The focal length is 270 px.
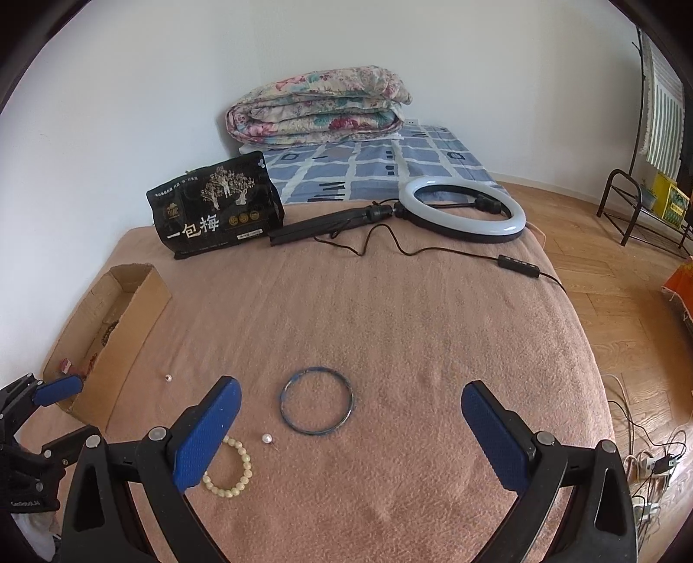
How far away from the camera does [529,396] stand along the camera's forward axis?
211 mm

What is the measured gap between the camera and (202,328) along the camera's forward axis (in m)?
0.311

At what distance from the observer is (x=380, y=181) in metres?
0.599

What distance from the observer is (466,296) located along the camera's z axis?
0.311 m

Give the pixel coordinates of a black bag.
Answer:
[217, 208]

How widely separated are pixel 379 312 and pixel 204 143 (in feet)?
3.335

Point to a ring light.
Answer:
[461,212]

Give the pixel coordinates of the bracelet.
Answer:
(230,468)

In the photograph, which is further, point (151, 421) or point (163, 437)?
point (151, 421)

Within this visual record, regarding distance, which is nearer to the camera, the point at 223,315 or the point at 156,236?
the point at 223,315

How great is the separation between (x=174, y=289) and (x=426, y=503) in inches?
17.84

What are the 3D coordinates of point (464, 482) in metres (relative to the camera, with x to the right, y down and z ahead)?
(0.097, 0.151, 0.169)

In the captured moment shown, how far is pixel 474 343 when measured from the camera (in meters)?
0.261

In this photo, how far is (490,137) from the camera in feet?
3.799

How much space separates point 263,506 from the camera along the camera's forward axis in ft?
0.550

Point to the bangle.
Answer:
[316, 406]

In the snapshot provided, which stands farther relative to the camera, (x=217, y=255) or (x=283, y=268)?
(x=217, y=255)

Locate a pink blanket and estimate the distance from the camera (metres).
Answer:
[390,312], 0.305 metres

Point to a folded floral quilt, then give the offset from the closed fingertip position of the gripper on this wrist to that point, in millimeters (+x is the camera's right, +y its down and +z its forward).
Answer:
(316,108), offset (-125, -780, 706)

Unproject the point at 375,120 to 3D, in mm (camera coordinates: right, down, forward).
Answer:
(102, -696, 859)

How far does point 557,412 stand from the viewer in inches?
7.51

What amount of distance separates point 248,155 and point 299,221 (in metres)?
0.152

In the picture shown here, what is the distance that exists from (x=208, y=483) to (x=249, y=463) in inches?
1.93
